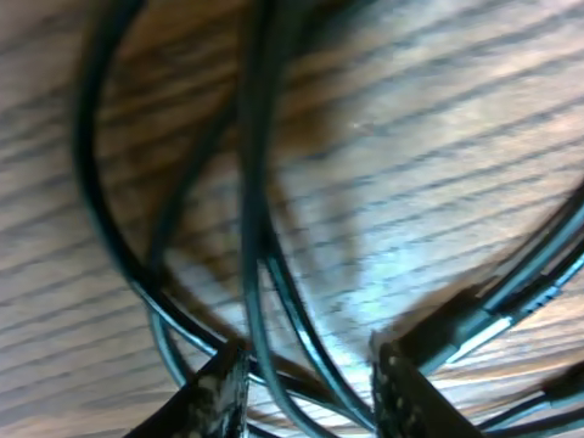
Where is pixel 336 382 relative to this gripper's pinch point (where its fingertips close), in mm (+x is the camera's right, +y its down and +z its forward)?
(8, 13, 18)

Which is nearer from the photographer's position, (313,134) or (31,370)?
(313,134)

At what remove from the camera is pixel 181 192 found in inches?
3.51

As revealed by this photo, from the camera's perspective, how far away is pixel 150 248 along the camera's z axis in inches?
3.78

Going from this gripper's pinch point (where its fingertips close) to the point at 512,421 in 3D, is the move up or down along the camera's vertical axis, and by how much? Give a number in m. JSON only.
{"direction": "down", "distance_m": 0.039}

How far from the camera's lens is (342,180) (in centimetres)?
9.1

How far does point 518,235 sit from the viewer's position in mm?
101

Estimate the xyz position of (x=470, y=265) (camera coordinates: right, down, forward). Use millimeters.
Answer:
(49, 13, 105)

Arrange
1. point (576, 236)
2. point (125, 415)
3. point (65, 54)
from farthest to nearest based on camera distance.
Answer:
point (125, 415)
point (576, 236)
point (65, 54)

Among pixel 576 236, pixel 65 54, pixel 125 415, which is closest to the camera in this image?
pixel 65 54

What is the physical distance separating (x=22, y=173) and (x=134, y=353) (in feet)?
0.185

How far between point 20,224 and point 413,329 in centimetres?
10.4

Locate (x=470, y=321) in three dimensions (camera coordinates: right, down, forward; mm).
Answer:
(49, 28, 105)

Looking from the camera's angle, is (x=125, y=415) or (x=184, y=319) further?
(x=125, y=415)

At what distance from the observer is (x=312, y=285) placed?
10.5 centimetres

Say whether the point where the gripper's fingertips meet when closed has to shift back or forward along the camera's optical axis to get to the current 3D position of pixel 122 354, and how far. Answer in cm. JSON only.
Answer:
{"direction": "forward", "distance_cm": 1.9}

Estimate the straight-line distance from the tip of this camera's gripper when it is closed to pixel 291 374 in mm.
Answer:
28

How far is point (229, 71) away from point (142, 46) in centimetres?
1.6

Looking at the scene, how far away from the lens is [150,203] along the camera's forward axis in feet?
0.298

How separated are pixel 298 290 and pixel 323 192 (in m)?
0.029

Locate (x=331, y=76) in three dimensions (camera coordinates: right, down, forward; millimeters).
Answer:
(8, -29, 79)

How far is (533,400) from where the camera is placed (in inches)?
5.21

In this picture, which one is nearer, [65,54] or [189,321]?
[65,54]

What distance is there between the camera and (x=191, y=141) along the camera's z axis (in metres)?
0.084

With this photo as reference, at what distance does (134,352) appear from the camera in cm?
11.4

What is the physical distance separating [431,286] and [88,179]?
8.8 centimetres
